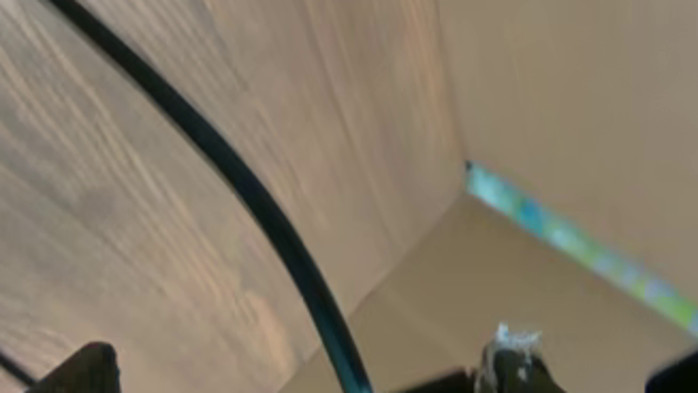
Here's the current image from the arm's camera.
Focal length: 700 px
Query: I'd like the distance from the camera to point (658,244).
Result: about 886 millimeters
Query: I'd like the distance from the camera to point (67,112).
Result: about 531 millimeters
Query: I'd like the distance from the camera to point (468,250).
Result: about 1095 millimeters
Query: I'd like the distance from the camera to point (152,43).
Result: about 556 millimeters
